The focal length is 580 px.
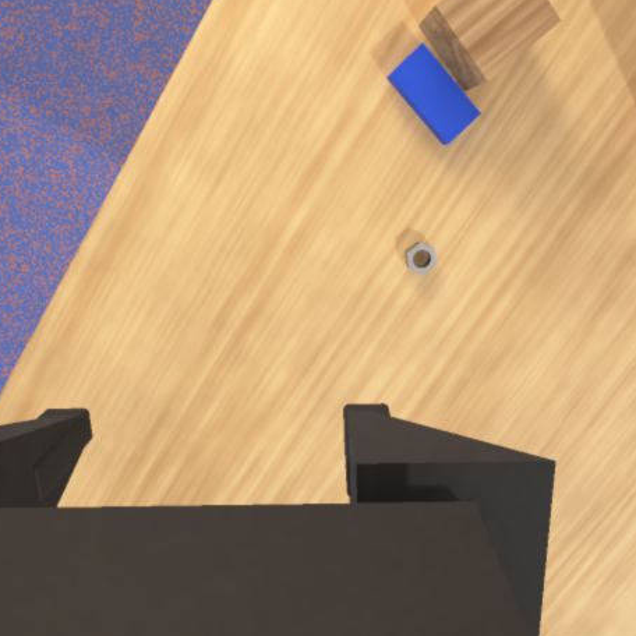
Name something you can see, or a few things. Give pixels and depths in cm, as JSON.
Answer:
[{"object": "block", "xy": [433, 95], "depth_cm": 30.4}, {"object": "cube", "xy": [488, 18], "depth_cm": 26.8}, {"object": "nut", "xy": [427, 264], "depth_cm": 33.4}]

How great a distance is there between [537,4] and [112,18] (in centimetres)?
108.6

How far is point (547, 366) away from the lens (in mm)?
358

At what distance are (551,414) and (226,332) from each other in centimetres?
20.9

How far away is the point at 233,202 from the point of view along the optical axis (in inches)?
12.95

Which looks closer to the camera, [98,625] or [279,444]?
[98,625]

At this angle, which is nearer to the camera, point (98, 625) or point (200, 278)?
point (98, 625)

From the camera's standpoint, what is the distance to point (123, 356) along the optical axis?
35.1 cm

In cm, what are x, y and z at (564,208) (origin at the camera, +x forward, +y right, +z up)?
(33.3, 14.2, 6.3)

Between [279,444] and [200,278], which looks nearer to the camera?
[200,278]

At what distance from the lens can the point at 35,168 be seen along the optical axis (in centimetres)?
119.7

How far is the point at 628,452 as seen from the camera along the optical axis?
1.229 ft

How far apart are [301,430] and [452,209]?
16.1 centimetres

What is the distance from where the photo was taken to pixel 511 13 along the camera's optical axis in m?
0.267

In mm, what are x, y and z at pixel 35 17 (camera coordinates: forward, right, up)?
(1124, -545, 580)

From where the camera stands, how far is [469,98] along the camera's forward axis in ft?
1.039

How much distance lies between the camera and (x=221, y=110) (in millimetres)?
316

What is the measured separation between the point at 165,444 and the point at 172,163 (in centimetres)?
17.0
